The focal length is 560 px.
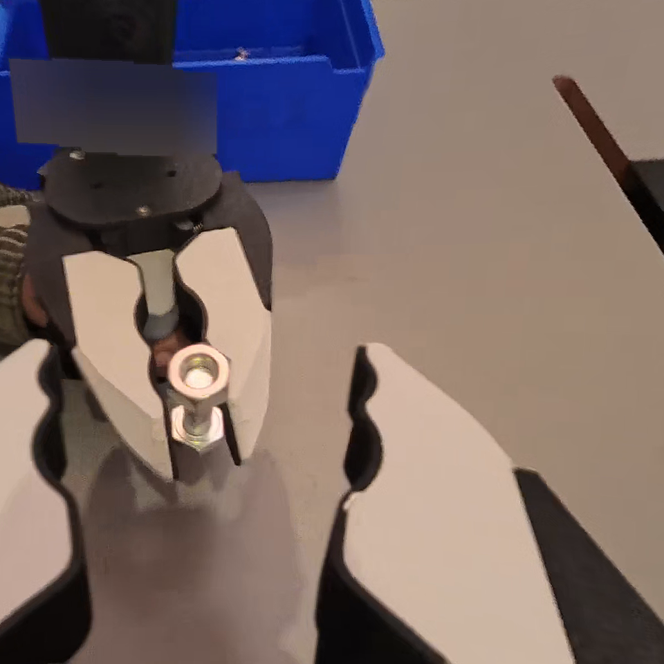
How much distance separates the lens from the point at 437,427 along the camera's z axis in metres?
0.10

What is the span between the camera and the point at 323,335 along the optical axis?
37.3cm

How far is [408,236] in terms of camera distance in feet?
1.44

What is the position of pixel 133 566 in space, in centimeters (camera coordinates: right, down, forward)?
(-10.5, 12.4, 26.4)

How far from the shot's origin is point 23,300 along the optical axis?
0.828 feet

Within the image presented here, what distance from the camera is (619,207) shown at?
48.8cm

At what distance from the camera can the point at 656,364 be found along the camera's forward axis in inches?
15.77

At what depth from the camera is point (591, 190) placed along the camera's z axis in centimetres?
49.7

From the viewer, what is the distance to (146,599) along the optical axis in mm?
256

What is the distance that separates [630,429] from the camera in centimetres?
36.8

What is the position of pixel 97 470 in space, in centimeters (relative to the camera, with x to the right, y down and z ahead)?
(-13.5, 8.1, 29.0)
